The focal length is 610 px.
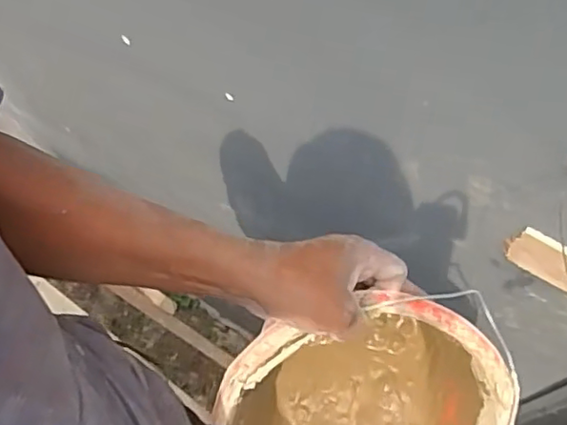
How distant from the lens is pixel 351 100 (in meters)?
0.612

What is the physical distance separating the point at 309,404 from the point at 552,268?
29.5 centimetres

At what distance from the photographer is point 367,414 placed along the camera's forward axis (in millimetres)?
606

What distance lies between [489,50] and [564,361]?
20.98 inches

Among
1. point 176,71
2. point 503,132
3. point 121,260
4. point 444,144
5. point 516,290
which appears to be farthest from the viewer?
point 176,71

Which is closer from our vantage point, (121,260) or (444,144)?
(121,260)

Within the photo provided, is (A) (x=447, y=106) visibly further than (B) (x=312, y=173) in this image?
No

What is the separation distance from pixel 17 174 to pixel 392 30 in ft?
1.050

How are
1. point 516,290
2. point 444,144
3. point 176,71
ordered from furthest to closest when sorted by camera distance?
point 176,71, point 516,290, point 444,144

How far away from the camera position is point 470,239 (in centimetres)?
72.2

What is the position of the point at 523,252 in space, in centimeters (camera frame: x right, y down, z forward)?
(26.3, 4.3, 65.3)

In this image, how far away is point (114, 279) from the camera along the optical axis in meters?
0.428

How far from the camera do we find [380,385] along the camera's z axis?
2.022 feet

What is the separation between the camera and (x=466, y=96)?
0.521 metres

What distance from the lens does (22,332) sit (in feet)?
0.935

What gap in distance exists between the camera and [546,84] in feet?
1.499

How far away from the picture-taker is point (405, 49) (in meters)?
0.523

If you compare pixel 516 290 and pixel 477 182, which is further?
pixel 516 290

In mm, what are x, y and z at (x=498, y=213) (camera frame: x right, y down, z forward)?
(235, 1, 650)

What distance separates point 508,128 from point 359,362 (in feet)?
0.919

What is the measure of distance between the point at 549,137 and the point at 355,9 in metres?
0.199

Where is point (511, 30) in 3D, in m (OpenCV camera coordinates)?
(0.171, -0.137, 0.439)

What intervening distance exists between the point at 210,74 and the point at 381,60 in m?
0.295
